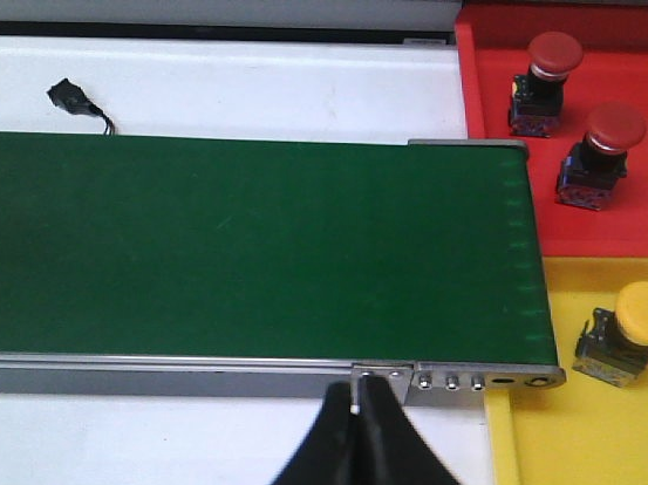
**Up or down relative to the camera picture to get the arm pointing at the red button located at (557,53)?**
Up

**how much distance between gripper fingers and the yellow tray located at (611,473)**
Approx. 277 mm

**how much to nudge the hand left or right for the red button located at (557,53)**
140 mm to the right

